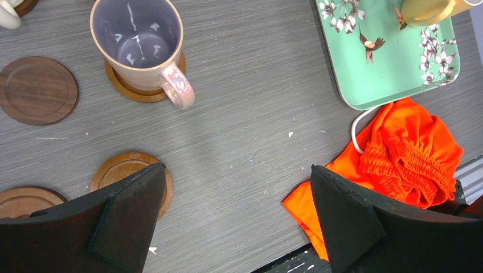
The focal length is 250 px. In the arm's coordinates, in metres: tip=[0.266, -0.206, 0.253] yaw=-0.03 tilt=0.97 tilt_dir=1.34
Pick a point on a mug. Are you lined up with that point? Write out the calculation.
Mug: at (136, 25)
Going straight down, the gripper lands at: (194, 160)
Offset right in the image: about -0.083 m
Offset up in the image: about 0.177 m
Image right, in the arm's axes = (cos(yaw), sin(yaw)) = (cos(-0.03), sin(-0.03)) = (1.000, -0.030)
Image up, in the arm's axes = (-sin(yaw), cos(yaw)) = (0.030, 1.000)
Move = offset right * image right + offset up * image up = -0.083 * (1.000, -0.030) + 0.177 * (0.030, 1.000) = (-0.078, 0.179) m
Target = tip + move = (0.266, -0.206) + (-0.078, 0.179) = (0.188, -0.027) m
Length of the move = sqrt((-0.078)^2 + 0.179^2) = 0.195 m
Lined up (within 0.02 m)? 0.195 >= 0.02, so no
